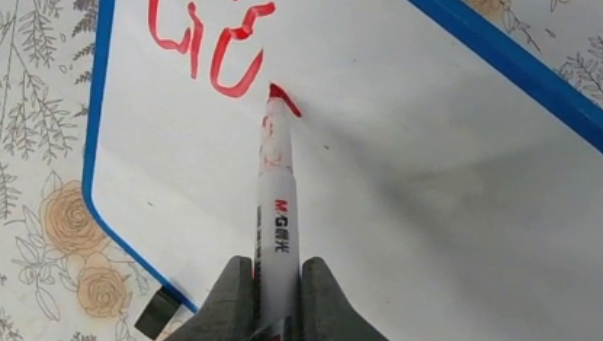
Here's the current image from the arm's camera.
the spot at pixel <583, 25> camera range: 0.32 meters.
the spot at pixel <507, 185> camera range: 0.16 meters.
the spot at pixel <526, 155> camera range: 0.15 meters.
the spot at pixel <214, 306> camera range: 0.11 meters.
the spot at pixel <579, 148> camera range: 0.14 meters.
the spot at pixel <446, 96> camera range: 0.15 meters.
